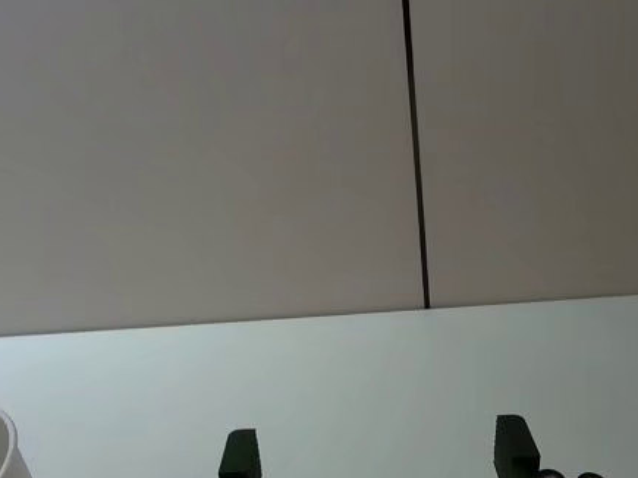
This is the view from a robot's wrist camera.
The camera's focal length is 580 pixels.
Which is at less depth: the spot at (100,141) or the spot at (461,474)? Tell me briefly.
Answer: the spot at (461,474)
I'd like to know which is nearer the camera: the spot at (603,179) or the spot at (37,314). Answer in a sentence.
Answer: The spot at (603,179) is closest.
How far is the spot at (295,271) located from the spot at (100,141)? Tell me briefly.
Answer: Just about 171 millimeters.
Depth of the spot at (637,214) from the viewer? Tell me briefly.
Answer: 402 millimeters, roughly.
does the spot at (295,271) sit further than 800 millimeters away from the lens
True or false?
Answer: False.
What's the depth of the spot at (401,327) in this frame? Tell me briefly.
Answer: Somewhere near 449 millimeters.
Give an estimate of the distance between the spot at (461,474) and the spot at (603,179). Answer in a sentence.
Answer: That's roughly 224 millimeters.
